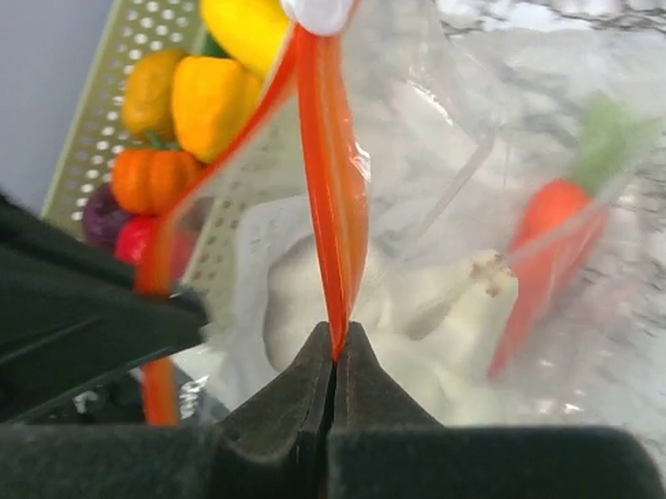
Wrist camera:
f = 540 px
Which is at a greater distance from the camera, point 622,238 or point 77,55?
Point 77,55.
Which is at a greater distance from the camera, point 294,395 or point 654,11?
Point 654,11.
Which is at a greater distance from the camera, point 121,480 or point 78,270?
Point 78,270.
What's the as-the-crow-flies distance from point 77,55 to point 78,270? No need to be exact.
531 millimetres.
Depth reading at point 557,183? No need to be exact.
320 millimetres.
Estimate, in the real 3D scene, the distance from point 121,480 to point 557,183. No need to be exact.
328 millimetres.
